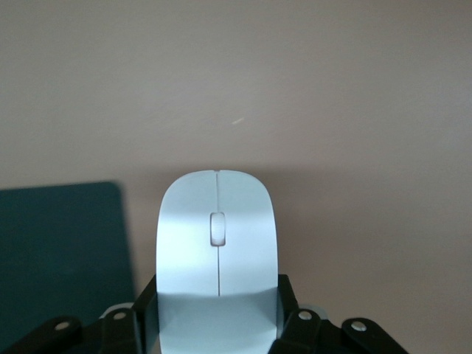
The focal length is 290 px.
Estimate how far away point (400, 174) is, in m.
0.290
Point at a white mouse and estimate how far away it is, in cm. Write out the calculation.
Pixel: (217, 271)
Opposite edges: (156, 262), (276, 262)
Size in the image = 276 - 156 = 120 px
Physical size ≈ 5.6 cm
Depth = focal length · physical size / size in the image = 290 · 5.6 / 120 = 13.5 cm
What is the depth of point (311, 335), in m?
0.100
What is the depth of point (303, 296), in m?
0.303
